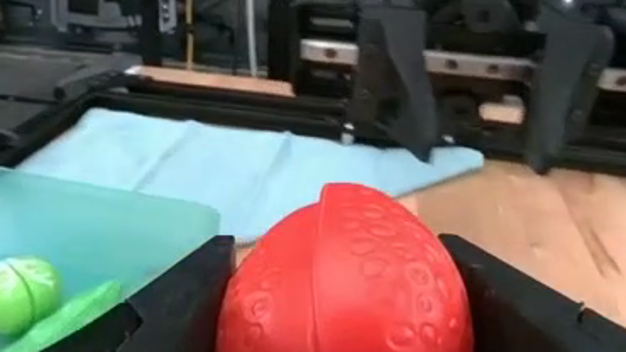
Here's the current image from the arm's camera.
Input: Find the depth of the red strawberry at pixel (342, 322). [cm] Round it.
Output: I'd estimate 8 cm.
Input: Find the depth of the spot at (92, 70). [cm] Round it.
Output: I'd estimate 317 cm.
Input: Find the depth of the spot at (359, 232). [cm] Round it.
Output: I'd estimate 9 cm.
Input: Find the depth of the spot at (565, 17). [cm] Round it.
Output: I'd estimate 26 cm.
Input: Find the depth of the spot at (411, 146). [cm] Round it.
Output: I'd estimate 25 cm.
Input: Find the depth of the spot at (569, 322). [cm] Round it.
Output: I'd estimate 7 cm.
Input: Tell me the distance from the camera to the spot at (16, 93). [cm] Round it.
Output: 283 cm or so.
